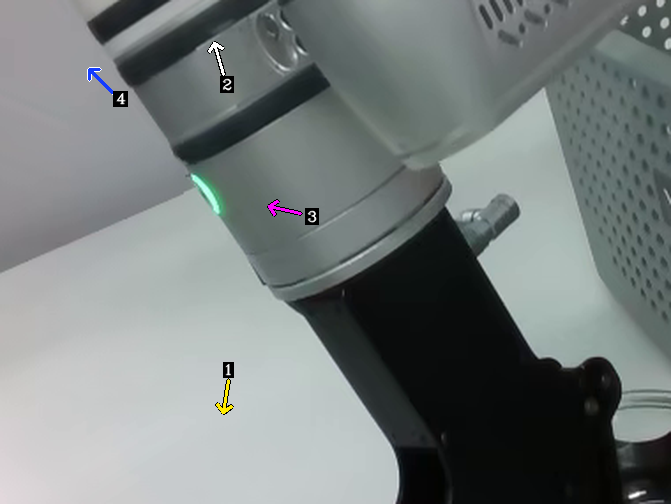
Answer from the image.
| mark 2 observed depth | 25 centimetres |
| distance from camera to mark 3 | 26 centimetres |
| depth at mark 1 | 52 centimetres |
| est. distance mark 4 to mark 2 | 54 centimetres |
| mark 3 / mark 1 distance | 28 centimetres |
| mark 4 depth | 77 centimetres |
